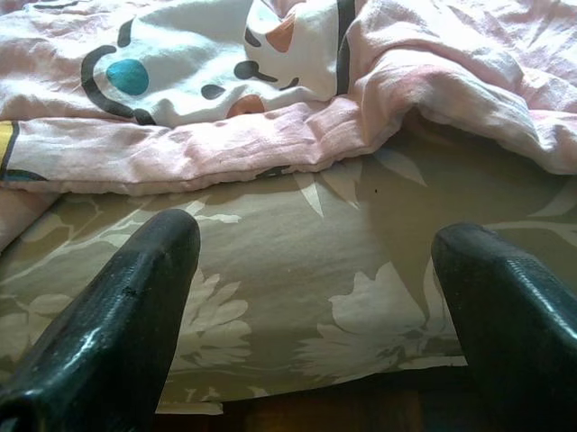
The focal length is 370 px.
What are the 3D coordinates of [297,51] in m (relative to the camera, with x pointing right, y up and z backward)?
(0.004, 0.110, -0.241)

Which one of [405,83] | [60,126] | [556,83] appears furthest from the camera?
[60,126]

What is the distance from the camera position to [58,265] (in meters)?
0.23

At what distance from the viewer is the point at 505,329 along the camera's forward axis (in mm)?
69

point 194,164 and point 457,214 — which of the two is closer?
point 457,214

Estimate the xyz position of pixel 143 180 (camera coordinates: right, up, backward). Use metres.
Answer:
(-0.093, 0.023, -0.230)

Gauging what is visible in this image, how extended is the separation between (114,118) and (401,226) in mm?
196

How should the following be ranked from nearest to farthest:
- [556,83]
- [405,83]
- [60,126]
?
1. [405,83]
2. [556,83]
3. [60,126]

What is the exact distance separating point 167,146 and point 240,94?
6.2 centimetres

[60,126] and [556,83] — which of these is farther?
[60,126]

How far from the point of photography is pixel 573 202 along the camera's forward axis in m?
0.20

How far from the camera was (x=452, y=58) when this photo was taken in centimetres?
18.9

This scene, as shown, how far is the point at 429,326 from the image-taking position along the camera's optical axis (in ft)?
0.71

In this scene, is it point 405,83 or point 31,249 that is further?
point 31,249

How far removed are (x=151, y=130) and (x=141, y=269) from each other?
19.8cm

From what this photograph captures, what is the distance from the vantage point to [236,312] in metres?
0.22

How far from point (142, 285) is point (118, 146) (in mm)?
197

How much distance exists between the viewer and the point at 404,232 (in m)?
0.21

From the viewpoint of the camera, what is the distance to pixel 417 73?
0.577ft

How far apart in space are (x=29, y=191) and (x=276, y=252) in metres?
0.16

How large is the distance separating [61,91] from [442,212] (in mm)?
255

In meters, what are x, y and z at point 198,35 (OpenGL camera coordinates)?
(-0.069, 0.135, -0.269)

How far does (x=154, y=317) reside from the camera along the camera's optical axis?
6.8 centimetres
